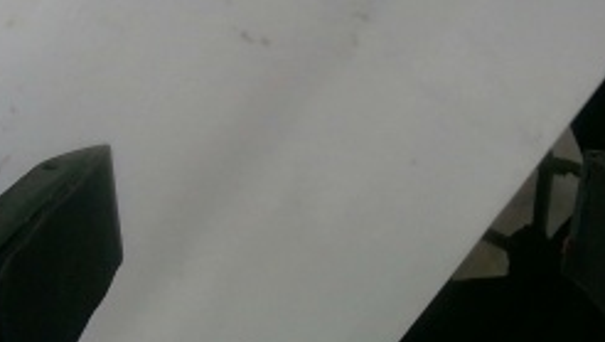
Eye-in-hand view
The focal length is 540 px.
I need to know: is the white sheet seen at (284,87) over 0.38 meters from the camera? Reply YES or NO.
NO
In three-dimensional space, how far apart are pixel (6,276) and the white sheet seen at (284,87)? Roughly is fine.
0.22 meters
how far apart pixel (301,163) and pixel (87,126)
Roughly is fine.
0.11 meters
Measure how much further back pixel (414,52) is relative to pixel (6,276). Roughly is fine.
0.21 meters
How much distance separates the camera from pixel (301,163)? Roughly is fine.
0.28 meters
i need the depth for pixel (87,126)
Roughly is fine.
0.27 meters
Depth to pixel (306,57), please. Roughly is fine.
0.27 meters
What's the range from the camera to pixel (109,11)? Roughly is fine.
0.26 meters
